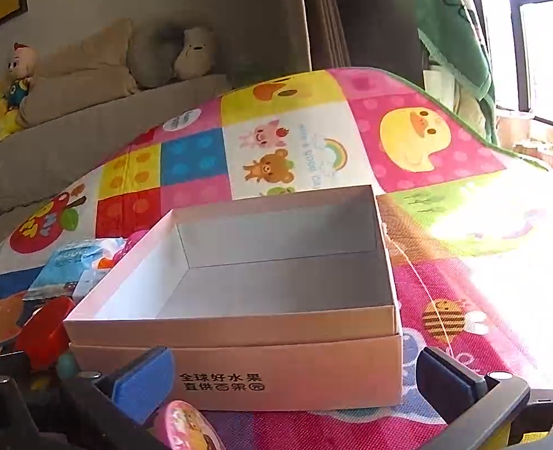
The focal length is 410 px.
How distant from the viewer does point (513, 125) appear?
2481 mm

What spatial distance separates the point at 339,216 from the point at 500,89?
3.332 m

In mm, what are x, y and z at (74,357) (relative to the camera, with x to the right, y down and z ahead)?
(-139, 88, 248)

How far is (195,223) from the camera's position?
409 millimetres

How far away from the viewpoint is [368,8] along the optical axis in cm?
107.5

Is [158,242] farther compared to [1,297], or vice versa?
[1,297]

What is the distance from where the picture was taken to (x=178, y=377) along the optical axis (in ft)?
0.733

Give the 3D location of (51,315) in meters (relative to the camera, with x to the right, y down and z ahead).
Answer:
(-0.168, 0.065, 0.271)

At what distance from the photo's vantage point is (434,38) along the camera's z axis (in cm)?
134.6

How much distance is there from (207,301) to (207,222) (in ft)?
0.285

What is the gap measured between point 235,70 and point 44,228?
3.340 feet

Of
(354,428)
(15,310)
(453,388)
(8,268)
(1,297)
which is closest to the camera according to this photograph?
(453,388)

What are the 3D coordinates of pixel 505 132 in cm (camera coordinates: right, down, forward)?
(154.8, -65.2, 247.1)

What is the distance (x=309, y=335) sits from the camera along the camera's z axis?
200 millimetres

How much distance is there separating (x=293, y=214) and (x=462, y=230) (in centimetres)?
18.1

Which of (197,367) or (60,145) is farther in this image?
(60,145)

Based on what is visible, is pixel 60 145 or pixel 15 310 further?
pixel 60 145

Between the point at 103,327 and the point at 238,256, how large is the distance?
20.0cm

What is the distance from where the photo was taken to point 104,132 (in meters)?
1.282

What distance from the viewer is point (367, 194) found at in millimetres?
370

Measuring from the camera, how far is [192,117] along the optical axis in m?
0.678

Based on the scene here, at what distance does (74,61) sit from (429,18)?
4.290 feet

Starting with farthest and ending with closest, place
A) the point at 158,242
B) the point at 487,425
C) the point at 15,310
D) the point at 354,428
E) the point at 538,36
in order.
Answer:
the point at 538,36 → the point at 15,310 → the point at 158,242 → the point at 354,428 → the point at 487,425
